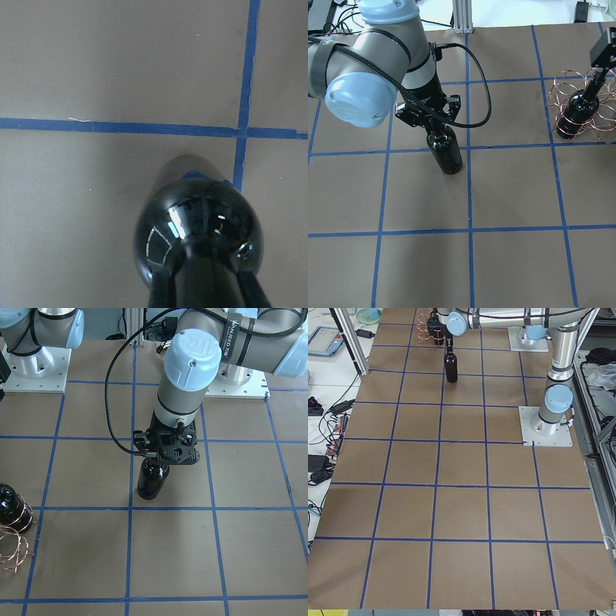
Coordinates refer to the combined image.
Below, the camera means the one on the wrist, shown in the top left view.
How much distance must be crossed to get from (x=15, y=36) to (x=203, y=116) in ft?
0.60

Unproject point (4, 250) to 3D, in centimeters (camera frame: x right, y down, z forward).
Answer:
(-14.9, 9.7, 36.0)

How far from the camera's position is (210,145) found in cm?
34.3

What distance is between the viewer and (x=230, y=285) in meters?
0.13

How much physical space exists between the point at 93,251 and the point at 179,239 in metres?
0.21

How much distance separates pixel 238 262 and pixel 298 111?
0.700 feet

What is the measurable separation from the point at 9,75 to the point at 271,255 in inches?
12.32

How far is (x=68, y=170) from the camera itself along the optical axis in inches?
13.60

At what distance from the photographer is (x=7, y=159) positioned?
343mm

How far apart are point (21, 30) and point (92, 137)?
0.366ft

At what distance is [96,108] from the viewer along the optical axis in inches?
13.18

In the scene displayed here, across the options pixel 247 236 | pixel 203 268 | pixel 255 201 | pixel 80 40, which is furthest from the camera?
pixel 255 201

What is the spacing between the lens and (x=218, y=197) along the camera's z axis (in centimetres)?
19.0

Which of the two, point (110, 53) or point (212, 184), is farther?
point (110, 53)

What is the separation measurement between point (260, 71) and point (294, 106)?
0.05 meters

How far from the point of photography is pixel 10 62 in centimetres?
32.6

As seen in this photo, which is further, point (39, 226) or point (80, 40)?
point (39, 226)

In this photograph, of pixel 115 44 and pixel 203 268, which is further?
pixel 115 44

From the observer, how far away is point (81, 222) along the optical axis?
1.166 feet

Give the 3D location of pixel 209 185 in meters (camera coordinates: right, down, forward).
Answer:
(0.032, 0.018, 0.199)

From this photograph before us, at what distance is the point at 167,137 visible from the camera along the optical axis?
1.118 feet

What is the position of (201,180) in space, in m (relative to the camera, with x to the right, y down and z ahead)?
(0.028, 0.015, 0.206)

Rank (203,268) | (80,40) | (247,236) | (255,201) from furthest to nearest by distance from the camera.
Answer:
1. (255,201)
2. (80,40)
3. (247,236)
4. (203,268)
